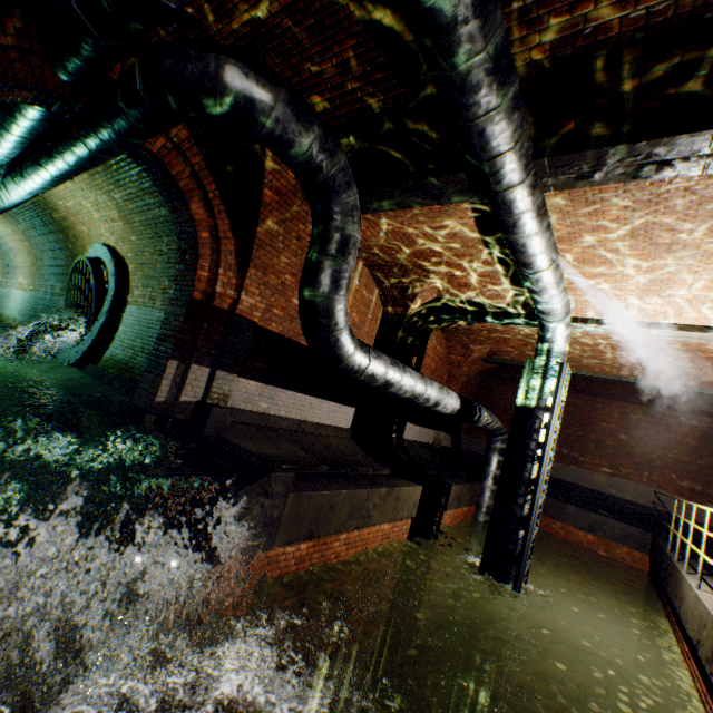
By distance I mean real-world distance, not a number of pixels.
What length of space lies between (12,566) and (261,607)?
9.72 ft

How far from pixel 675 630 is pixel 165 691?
877cm

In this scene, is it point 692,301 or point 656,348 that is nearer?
point 692,301

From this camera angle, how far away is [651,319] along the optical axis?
268 inches

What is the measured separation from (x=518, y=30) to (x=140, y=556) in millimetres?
5685

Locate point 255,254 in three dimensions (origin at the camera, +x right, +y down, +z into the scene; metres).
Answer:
(-1.71, -1.72, 6.03)

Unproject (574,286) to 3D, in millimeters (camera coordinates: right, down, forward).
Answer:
(4188, -1339, 6855)

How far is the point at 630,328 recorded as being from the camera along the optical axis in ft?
23.2

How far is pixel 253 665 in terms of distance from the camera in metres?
4.76

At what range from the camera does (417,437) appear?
42.0 feet

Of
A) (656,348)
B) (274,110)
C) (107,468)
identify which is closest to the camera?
(274,110)

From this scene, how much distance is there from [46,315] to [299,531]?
13448mm

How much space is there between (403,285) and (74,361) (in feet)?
28.2

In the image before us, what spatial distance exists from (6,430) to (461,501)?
10178 millimetres

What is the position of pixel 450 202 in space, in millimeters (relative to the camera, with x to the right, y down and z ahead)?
(1258, -2063, 4766)

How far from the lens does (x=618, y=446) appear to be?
47.5 ft

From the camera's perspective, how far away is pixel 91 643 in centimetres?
306

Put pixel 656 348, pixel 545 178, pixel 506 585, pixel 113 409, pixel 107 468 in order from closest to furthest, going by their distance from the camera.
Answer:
1. pixel 545 178
2. pixel 107 468
3. pixel 113 409
4. pixel 506 585
5. pixel 656 348

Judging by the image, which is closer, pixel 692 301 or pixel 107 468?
pixel 107 468

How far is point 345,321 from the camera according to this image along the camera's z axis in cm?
457

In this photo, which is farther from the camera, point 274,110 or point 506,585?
point 506,585

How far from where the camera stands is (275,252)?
6.24 meters

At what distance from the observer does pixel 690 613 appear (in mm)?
5754
